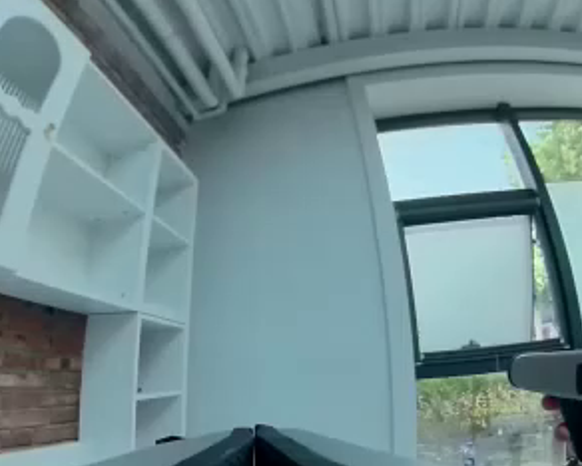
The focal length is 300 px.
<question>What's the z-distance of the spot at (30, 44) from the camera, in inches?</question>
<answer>Approximately 19.6 in</answer>
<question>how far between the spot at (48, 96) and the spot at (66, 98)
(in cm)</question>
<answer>Approximately 5.6 cm</answer>
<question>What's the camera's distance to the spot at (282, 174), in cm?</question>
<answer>Approximately 163.6 cm</answer>
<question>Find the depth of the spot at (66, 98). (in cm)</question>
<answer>Approximately 59.8 cm</answer>
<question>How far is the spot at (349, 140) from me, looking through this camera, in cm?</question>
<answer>Approximately 164.5 cm</answer>
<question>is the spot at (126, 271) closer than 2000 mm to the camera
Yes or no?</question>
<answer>Yes</answer>
